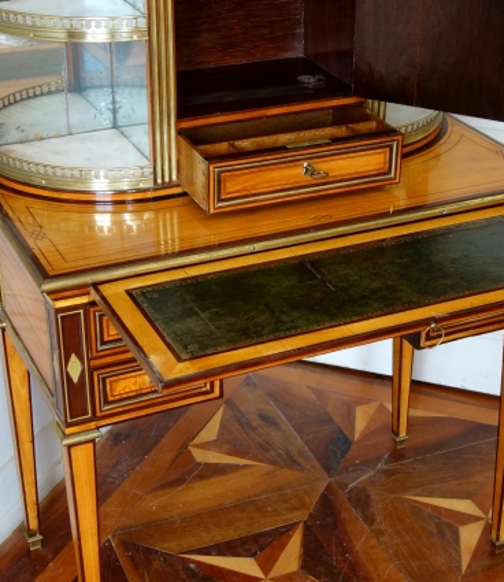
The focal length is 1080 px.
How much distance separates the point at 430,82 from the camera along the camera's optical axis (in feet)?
5.34

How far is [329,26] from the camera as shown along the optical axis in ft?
6.10

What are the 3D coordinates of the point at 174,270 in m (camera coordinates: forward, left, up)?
(1.47, 0.10, 0.03)

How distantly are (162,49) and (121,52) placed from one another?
0.32 feet

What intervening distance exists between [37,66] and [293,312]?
1.94 feet

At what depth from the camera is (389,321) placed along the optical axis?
1.38 meters

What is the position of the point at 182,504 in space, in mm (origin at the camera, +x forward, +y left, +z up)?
(2068, 130, -403)

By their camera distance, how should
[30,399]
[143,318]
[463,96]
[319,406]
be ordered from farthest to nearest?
[319,406], [30,399], [463,96], [143,318]

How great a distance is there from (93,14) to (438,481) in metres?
1.15

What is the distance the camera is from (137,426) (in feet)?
7.53

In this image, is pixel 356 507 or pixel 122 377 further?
pixel 356 507

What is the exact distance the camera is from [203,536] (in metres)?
1.99

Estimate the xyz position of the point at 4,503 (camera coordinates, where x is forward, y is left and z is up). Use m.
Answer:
(2.01, 0.45, -0.39)

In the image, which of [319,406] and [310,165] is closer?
[310,165]

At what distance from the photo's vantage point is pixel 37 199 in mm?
1623

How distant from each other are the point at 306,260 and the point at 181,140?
0.27 meters

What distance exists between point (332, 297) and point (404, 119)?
50cm

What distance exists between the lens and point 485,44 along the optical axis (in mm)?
1547

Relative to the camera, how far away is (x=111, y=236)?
60.1 inches

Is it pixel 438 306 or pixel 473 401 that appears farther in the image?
pixel 473 401

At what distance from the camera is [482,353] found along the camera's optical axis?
238 cm

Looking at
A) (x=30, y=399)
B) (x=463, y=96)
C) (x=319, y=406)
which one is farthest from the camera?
(x=319, y=406)

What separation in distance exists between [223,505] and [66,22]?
98 centimetres
